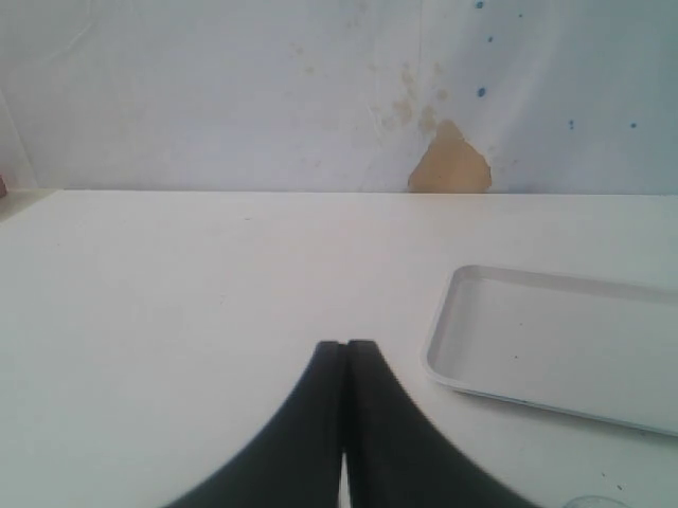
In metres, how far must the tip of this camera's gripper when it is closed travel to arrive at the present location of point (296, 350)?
0.322

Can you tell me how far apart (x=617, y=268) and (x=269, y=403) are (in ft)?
1.200

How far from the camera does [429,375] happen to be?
0.392 meters

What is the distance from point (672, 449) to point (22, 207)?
80.2cm

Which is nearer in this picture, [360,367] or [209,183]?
[360,367]

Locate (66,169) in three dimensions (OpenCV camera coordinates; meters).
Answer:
(-0.414, -0.093, 0.804)

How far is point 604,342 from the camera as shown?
1.387 ft

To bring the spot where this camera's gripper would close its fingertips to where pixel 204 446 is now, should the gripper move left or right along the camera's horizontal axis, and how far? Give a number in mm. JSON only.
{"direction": "left", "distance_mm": 90}

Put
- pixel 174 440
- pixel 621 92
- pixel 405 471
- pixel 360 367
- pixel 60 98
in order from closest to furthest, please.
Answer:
pixel 405 471, pixel 360 367, pixel 174 440, pixel 621 92, pixel 60 98

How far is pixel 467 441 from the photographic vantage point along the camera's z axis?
343 millimetres

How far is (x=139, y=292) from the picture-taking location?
529 millimetres

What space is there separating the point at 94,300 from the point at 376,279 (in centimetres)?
28.1

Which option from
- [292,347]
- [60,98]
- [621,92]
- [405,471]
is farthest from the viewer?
[60,98]

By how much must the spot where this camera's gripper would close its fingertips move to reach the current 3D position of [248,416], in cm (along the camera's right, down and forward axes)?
(-6.5, 10.0, 25.2)

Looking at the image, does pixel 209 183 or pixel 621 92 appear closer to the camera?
pixel 621 92

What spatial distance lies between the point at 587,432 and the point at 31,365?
0.427m

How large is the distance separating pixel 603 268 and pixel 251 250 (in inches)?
14.61

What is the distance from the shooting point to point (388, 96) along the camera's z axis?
662mm

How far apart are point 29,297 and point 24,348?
0.092m

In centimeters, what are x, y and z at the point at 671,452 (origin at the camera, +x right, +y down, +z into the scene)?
(20.8, 13.8, 32.8)

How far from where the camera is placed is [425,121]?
0.669m

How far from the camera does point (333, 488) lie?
0.063 m

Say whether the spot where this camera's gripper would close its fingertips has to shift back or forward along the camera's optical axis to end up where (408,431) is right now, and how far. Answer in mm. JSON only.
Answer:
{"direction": "back", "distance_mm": 41}

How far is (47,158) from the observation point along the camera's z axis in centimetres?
80.0

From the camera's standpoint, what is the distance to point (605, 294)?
1.578ft

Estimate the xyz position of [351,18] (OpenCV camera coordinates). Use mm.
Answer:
(17, -253, 624)
